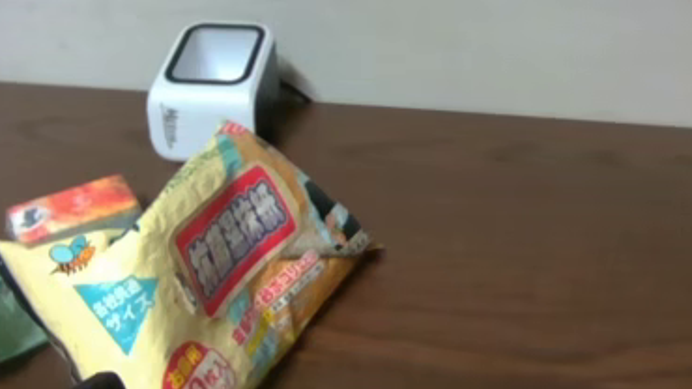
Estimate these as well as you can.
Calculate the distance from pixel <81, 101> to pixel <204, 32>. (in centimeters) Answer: 17.8 centimetres
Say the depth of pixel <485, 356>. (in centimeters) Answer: 32.2 centimetres
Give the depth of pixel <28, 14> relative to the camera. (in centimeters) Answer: 67.3 centimetres
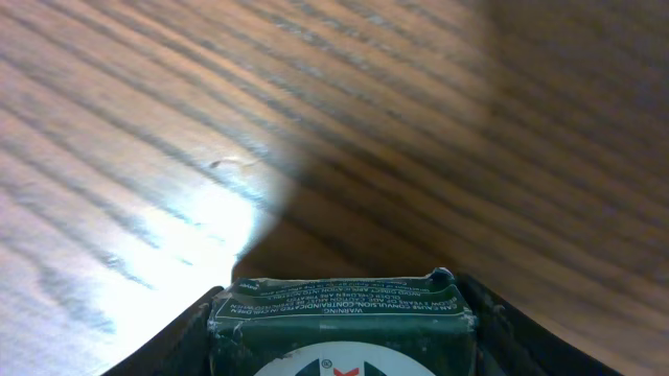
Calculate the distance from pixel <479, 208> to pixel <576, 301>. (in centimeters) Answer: 4.0 centimetres
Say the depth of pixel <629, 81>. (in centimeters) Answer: 8.8 centimetres
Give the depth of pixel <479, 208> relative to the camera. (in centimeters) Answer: 9.5 centimetres
